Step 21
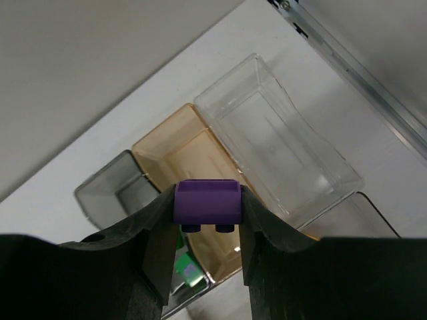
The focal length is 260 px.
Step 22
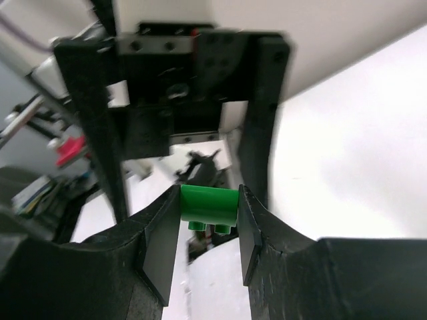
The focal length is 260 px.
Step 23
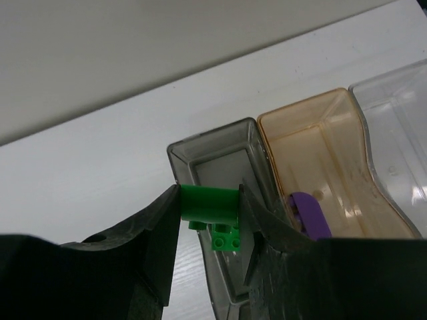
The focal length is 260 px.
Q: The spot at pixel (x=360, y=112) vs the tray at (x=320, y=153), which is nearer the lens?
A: spot at pixel (x=360, y=112)
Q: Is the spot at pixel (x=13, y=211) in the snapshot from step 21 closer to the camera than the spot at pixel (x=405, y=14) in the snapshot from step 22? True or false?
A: True.
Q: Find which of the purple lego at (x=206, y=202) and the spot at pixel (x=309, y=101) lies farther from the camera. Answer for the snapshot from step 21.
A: spot at pixel (x=309, y=101)
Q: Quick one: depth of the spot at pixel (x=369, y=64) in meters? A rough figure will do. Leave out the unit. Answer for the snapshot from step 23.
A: 0.29
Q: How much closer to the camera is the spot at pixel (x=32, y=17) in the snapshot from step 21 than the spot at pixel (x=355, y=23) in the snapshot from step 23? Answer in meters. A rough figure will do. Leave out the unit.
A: 0.10
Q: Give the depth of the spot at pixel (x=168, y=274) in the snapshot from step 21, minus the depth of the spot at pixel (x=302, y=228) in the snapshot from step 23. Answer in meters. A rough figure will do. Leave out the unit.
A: -0.12
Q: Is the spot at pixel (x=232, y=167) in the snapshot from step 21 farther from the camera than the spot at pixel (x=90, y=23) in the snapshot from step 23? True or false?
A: True.
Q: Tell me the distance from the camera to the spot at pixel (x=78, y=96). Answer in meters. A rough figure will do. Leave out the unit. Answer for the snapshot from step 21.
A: 0.31
